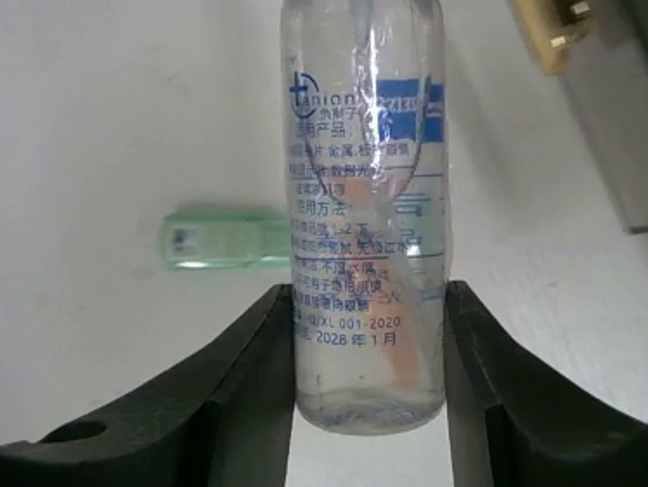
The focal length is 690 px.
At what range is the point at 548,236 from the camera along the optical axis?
322mm

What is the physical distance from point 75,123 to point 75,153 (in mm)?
15

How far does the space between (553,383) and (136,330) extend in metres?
0.28

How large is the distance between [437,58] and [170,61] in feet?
0.78

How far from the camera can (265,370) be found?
0.11 meters

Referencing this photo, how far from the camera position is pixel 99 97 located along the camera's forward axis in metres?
0.34

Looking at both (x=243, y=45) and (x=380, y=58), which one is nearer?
(x=380, y=58)

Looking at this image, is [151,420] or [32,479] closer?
[32,479]

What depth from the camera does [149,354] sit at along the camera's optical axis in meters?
0.34

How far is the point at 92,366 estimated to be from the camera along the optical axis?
338 millimetres

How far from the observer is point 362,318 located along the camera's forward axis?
0.421ft

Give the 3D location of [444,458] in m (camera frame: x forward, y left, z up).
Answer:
(0.321, -0.057, -0.100)

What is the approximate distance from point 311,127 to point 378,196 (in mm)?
18

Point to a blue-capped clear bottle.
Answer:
(364, 136)

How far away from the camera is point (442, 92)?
13.5 centimetres

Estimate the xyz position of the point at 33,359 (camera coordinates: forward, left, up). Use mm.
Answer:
(341, 136, -54)

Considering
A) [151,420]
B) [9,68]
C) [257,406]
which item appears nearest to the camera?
[151,420]

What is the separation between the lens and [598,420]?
0.237 feet
